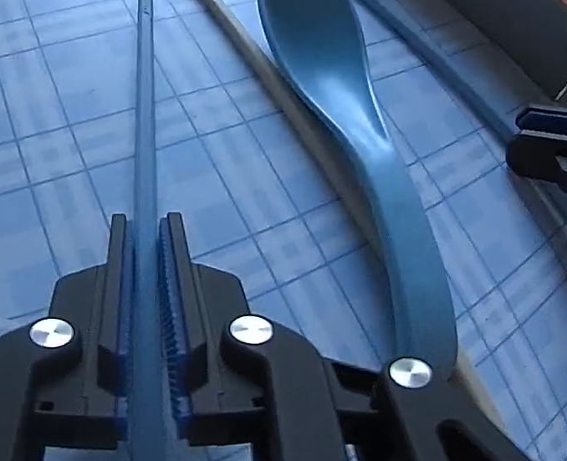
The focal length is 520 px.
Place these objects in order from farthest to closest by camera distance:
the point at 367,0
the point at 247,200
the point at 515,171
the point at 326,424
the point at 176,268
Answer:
the point at 367,0 → the point at 515,171 → the point at 247,200 → the point at 176,268 → the point at 326,424

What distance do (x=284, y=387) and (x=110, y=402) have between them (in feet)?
0.081

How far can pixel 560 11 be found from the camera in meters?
0.181

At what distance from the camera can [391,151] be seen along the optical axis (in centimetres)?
14.5

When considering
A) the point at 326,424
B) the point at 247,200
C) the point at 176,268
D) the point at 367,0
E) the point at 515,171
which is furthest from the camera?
the point at 367,0

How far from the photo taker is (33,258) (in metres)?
0.119

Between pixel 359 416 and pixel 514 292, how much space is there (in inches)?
4.22

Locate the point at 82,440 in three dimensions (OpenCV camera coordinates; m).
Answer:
(-0.027, 0.032, 0.068)

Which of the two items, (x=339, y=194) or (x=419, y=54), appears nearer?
(x=339, y=194)

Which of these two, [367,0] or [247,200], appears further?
[367,0]

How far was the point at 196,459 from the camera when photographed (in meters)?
0.112

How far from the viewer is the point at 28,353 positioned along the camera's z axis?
0.069 meters

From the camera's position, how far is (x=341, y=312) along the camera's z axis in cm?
14.0

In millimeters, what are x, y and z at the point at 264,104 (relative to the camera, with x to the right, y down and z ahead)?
(-6, -40, 162)

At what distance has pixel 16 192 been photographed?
0.124 meters

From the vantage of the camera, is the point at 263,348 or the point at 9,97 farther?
the point at 9,97

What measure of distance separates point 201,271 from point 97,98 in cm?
7.6

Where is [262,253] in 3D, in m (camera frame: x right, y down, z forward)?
(-0.006, 0.006, 0.140)

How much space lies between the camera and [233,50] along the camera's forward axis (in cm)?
16.9

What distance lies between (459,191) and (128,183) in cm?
11.0

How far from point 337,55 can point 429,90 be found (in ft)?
0.153

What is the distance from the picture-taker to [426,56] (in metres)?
0.199

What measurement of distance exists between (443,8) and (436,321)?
0.158 m
